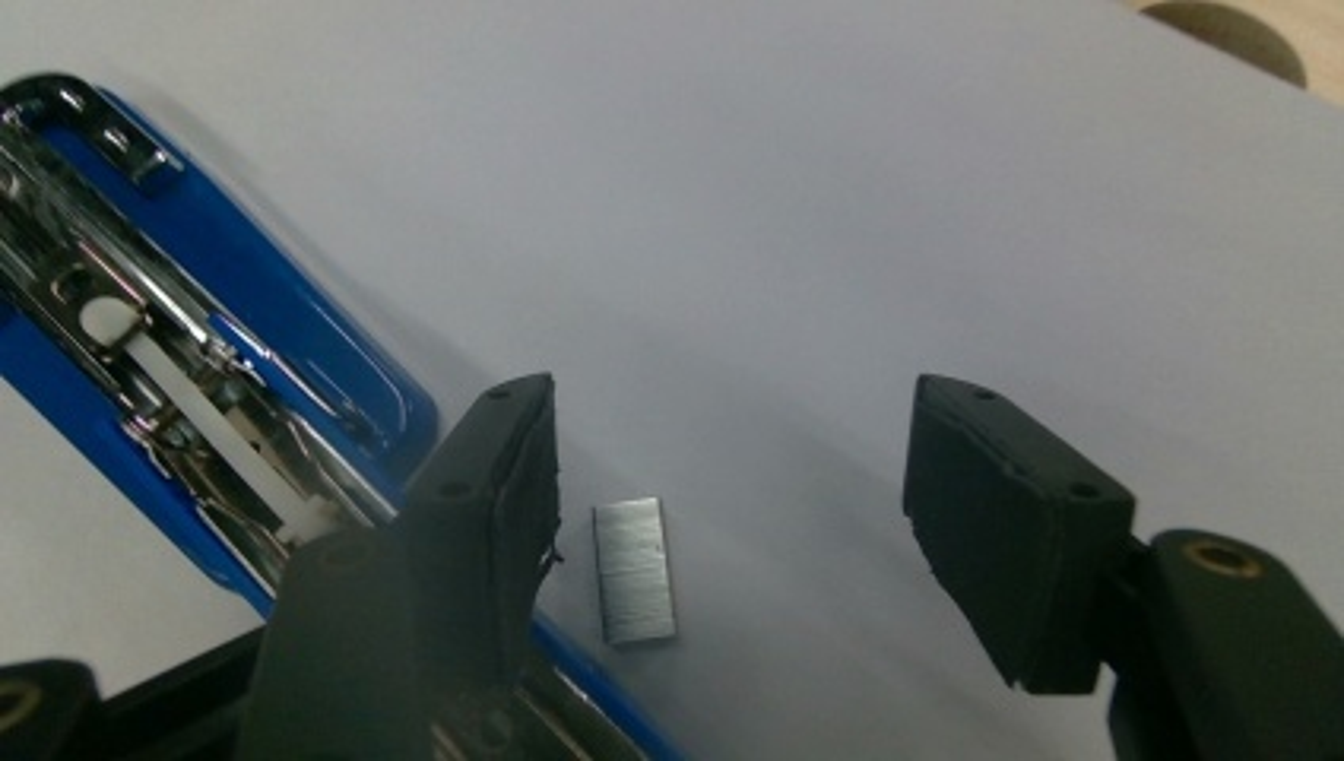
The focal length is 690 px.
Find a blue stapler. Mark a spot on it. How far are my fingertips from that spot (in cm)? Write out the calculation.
Where the fingertips would meet: pixel (725, 419), depth: about 11.2 cm
Blue stapler: pixel (185, 356), depth: about 11.2 cm
Ahead = object depth - fingertip depth = 11.2 - 11.2 = 0.0 cm
Right of the fingertips: about -8.9 cm
Down from the fingertips: about -1.0 cm
Straight-line distance = sqrt(ahead^2 + right^2 + down^2) = sqrt(0.0^2 + (-8.9)^2 + (-1.0)^2) = 9.0 cm
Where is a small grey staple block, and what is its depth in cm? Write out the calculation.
Pixel: (629, 521)
Edge pixels: (626, 501), (640, 640)
Size in pixels = sqrt((640 - 626)^2 + (640 - 501)^2) = 140 px
Physical size: about 2.5 cm
Depth = focal length * physical size / size in pixels = 690 * 2.5 / 140 = 12.3 cm
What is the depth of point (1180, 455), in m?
0.129
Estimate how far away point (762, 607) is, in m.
0.125
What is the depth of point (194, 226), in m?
0.146
